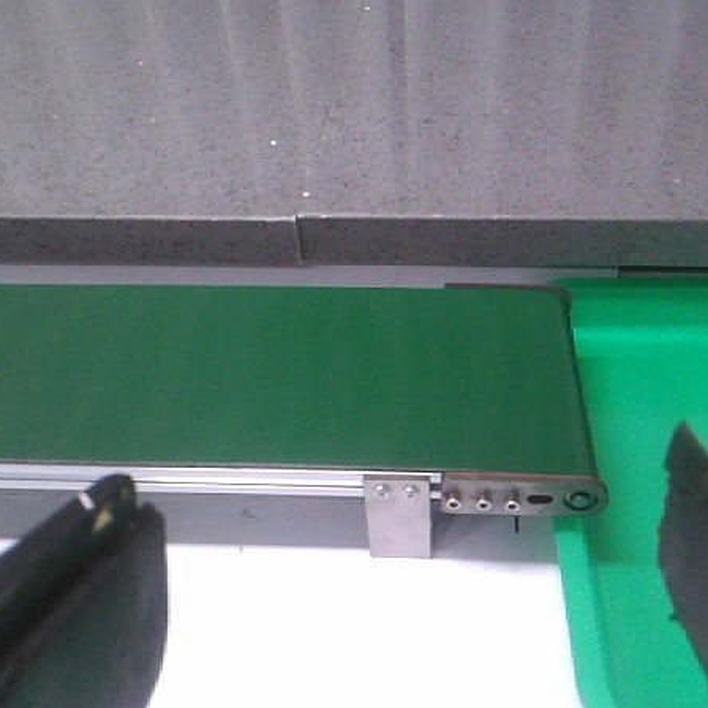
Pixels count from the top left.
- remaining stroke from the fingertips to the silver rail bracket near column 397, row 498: 237 millimetres
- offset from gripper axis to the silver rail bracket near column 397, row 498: left: 1 millimetre / down: 156 millimetres
